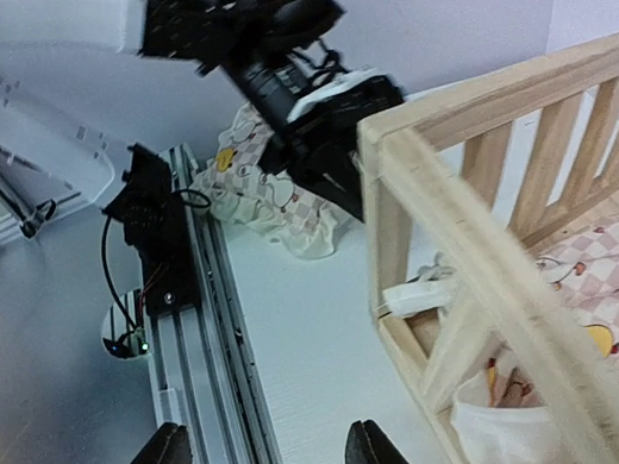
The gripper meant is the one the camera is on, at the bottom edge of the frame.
Operator: The metal rail at x=208, y=340, relative to the gripper: left side or right side?
Robot: left
Operator: Estimate the distance from the camera to the metal rail at x=208, y=340. Answer in millimetres. Roughly is fine.
Robot: 454
